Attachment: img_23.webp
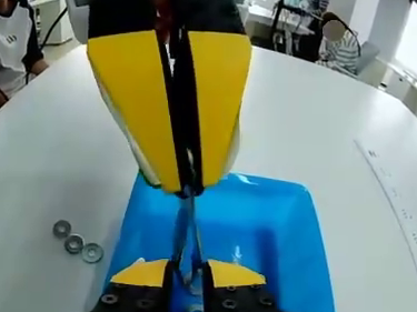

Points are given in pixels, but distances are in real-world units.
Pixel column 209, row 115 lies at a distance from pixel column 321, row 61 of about 2.32 metres.
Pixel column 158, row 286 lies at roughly 0.08 metres from the camera.
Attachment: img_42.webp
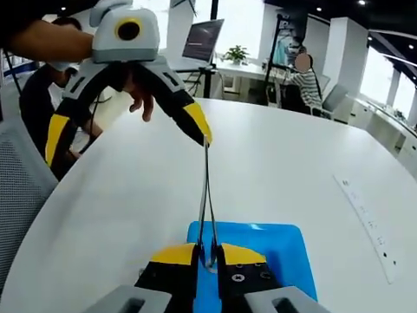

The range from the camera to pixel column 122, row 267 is 0.16 metres.
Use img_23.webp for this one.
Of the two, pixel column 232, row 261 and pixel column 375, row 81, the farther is pixel column 375, row 81.
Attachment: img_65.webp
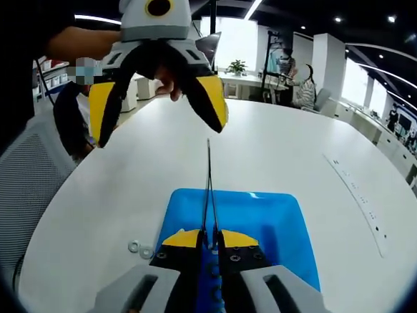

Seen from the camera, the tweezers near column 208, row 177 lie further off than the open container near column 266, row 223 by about 0.08 metres.
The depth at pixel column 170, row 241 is 0.08 metres.
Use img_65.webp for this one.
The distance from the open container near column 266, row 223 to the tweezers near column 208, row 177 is 0.11 metres.
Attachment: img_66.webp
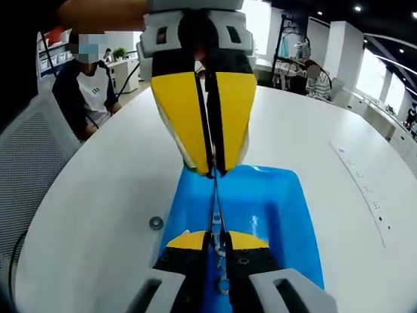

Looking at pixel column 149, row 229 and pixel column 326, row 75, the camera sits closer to pixel column 149, row 229.
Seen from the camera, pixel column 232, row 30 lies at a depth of 0.08 metres.
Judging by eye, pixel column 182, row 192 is 0.15 metres from the camera.
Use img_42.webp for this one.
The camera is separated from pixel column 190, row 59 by 0.88 metres.
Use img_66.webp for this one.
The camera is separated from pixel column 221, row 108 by 0.07 metres.
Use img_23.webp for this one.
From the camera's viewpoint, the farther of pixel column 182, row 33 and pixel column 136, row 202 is pixel column 136, row 202.
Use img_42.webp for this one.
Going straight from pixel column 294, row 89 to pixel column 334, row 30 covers 2.74 metres.
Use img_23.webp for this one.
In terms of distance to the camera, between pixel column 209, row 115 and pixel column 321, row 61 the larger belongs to pixel column 321, row 61.
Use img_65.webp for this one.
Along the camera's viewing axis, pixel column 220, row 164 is 0.26 metres out.
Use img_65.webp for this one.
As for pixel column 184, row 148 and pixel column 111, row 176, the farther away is pixel column 184, row 148.
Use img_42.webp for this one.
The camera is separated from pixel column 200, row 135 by 0.18 metres.
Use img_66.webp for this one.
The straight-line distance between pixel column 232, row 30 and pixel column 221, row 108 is 0.07 metres.
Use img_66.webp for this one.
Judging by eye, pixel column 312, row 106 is 0.54 metres from the camera.
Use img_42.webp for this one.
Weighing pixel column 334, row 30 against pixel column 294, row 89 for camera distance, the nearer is pixel column 294, row 89.
